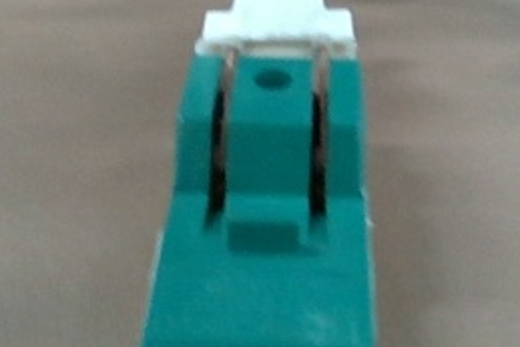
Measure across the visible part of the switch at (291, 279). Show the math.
Actual size ≈ 4.3 cm
Edge pixels: (153, 279), (372, 279)
Apparent size = 372 − 153 = 219 px
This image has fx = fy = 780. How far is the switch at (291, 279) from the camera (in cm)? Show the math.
Distance = focal length × actual size / apparent size = 780 × 4.3 / 219 = 15.3 cm
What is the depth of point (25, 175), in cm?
22.6
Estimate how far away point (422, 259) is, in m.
0.198
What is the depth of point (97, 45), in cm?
28.4
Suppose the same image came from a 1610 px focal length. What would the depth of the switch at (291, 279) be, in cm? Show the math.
Distance = focal length × actual size / apparent size = 1610 × 4.3 / 219 = 31.6 cm
